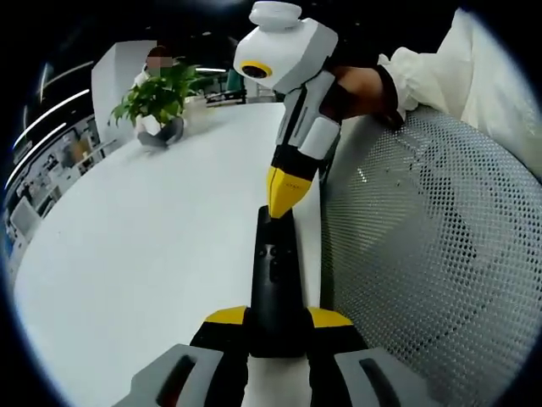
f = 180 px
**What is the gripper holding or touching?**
A long black object

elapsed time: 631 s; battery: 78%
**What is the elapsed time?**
631 s

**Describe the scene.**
A wide-angle view looks over a large white table in an office-like room, with a leafy green plant and a person towards the back. A hand on the right holds a white and yellow handheld device, whose tip is by a black object at the gripper. A grey perforated mesh surface fills the right side.

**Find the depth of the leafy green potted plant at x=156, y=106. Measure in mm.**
401 mm

